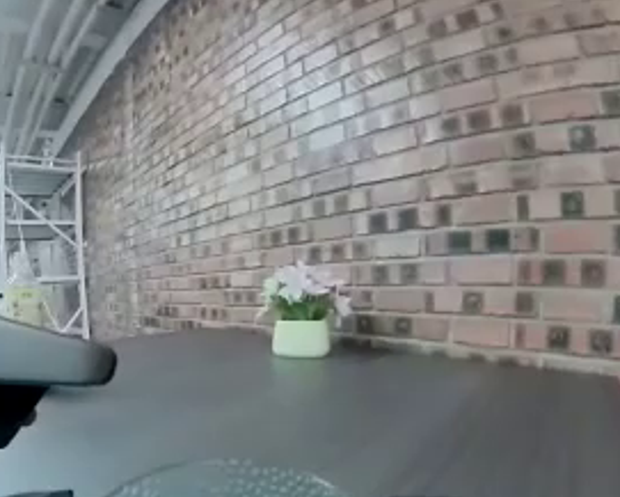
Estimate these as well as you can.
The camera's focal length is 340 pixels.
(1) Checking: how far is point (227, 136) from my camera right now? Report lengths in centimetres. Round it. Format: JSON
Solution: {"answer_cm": 120}
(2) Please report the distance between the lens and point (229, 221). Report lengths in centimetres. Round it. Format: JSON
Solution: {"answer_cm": 118}
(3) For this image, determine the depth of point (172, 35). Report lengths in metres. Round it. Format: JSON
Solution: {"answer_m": 1.48}
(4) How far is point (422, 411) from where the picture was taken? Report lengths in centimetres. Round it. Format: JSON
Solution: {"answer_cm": 40}
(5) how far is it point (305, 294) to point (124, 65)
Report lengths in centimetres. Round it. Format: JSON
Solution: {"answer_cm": 197}
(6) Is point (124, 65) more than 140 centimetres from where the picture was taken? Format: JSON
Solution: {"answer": true}
